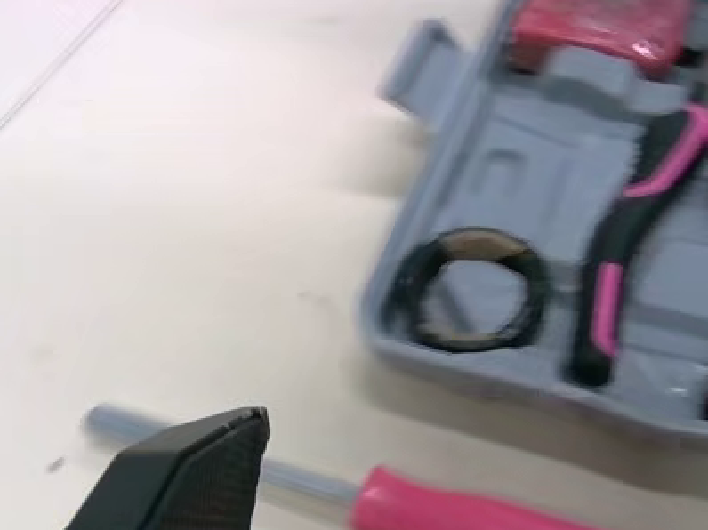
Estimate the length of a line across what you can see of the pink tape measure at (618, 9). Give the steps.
Physical size ≈ 6.2 cm
Endpoints: (522, 5), (691, 13)
Size in pixels = sqrt((691 - 522)^2 + (13 - 5)^2) = 169 px
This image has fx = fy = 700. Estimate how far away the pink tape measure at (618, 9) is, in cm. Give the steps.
Depth = focal length * physical size / size in pixels = 700 * 6.2 / 169 = 25.7 cm
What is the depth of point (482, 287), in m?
0.212
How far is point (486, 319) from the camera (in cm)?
20.6
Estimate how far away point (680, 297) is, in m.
0.207
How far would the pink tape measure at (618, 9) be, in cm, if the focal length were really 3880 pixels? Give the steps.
Depth = focal length * physical size / size in pixels = 3880 * 6.2 / 169 = 142.3 cm
